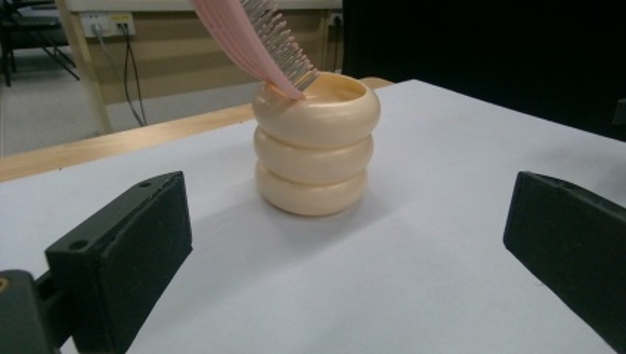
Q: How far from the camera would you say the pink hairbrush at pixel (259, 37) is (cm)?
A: 17.5
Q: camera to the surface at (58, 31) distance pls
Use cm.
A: 255.1
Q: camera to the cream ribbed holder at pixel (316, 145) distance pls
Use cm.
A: 23.1
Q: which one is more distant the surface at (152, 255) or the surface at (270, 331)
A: surface at (270, 331)
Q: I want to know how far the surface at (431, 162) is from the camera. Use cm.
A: 36.6
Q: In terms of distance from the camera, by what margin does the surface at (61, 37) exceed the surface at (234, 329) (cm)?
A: 240.1
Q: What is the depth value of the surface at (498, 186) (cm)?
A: 33.3
